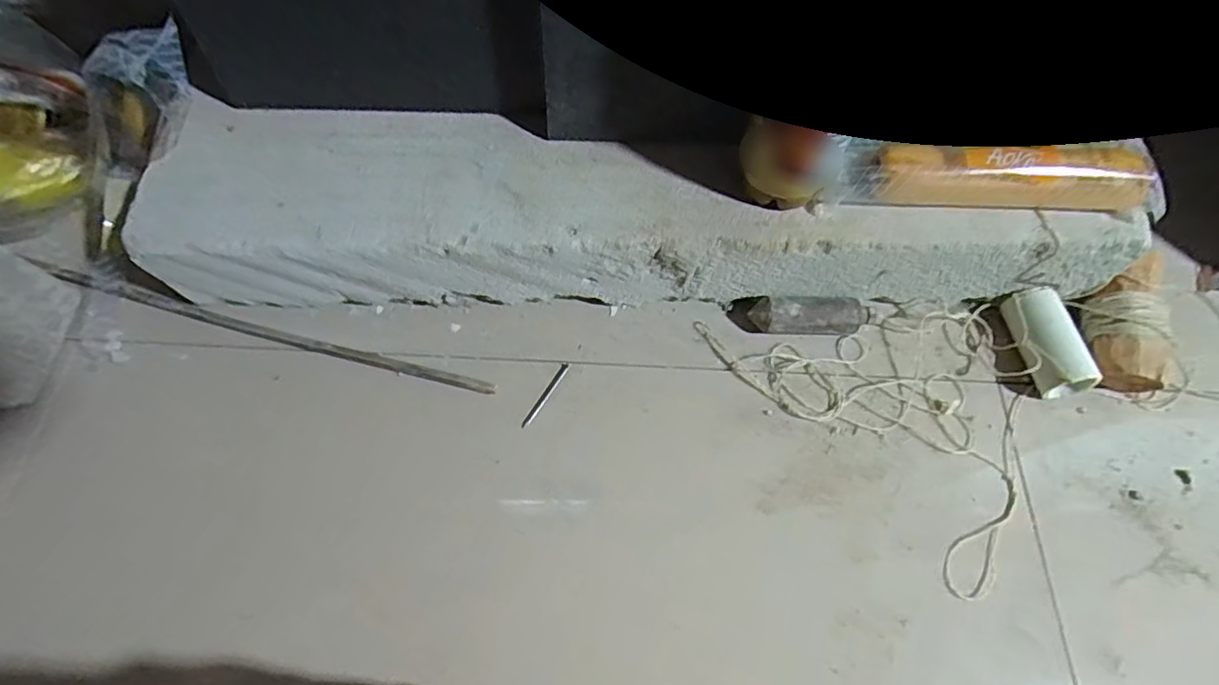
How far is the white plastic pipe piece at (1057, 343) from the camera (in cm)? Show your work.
Edge pixels: (1025, 289), (1074, 392)
True size ≈ 7.4 cm
Size in the image = sqrt((1074 - 1025)^2 + (392 - 289)^2) = 114 px
Focal length ≈ 570 px
Distance from the camera = focal length * true size / size in the image = 570 * 7.4 / 114 = 37.0 cm
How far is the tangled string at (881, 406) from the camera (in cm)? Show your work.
Edge pixels: (696, 321), (977, 600)
True size ≈ 25.5 cm
Size in the image = sqrt((977 - 696)^2 + (600 - 321)^2) = 396 px
Distance from the camera = focal length * true size / size in the image = 570 * 25.5 / 396 = 36.7 cm
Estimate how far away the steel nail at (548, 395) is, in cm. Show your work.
Edge pixels: (568, 363), (523, 428)
True size ≈ 5.0 cm
Size in the image = sqrt((568 - 523)^2 + (428 - 363)^2) = 79 px
Distance from the camera = focal length * true size / size in the image = 570 * 5.0 / 79 = 36.1 cm
